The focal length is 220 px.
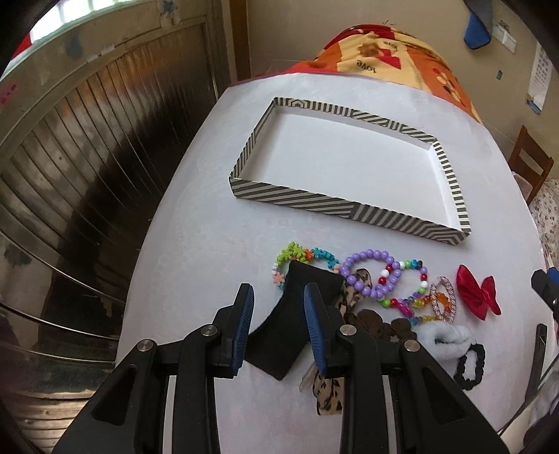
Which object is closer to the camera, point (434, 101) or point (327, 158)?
point (327, 158)

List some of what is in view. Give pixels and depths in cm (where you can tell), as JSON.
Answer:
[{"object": "colourful bracelet", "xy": [297, 257]}, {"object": "shallow striped box", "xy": [316, 201], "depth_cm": 23.5}, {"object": "white scrunchie", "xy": [444, 337], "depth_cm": 14.4}, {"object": "purple bead bracelet", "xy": [370, 276]}, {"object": "red bow", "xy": [477, 297]}, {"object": "patterned orange blanket", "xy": [391, 52]}]

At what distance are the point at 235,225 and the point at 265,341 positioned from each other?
13.5cm

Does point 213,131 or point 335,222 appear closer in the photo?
point 335,222

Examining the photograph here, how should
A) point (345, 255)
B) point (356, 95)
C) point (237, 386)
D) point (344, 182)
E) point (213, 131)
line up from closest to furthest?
point (237, 386)
point (345, 255)
point (344, 182)
point (213, 131)
point (356, 95)

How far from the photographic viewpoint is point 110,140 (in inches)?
9.26

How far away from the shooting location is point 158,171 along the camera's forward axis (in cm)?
38.7

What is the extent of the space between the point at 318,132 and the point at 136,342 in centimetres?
40.1

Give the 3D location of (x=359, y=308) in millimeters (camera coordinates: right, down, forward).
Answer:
(81, 76, 199)

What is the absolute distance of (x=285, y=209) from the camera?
25.8cm

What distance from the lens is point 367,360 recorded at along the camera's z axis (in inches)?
2.31

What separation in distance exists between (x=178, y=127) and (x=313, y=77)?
1.070ft

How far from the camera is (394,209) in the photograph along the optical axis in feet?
0.857

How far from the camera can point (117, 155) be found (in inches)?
10.31

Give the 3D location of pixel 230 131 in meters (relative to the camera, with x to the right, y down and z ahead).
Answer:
(-0.086, -0.178, 0.334)

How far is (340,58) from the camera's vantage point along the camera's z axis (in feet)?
1.317

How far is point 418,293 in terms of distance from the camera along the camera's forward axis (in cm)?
19.8

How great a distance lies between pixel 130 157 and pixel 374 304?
42.7 centimetres
